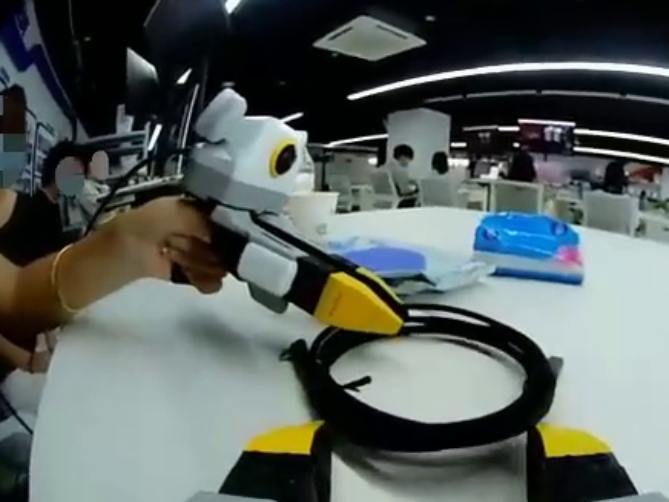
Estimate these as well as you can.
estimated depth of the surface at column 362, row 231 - 0.680 metres
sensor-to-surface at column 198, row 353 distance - 0.208 metres
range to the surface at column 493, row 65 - 3.432 metres
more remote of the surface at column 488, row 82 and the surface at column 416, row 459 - the surface at column 488, row 82
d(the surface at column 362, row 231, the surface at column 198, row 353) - 0.509 metres
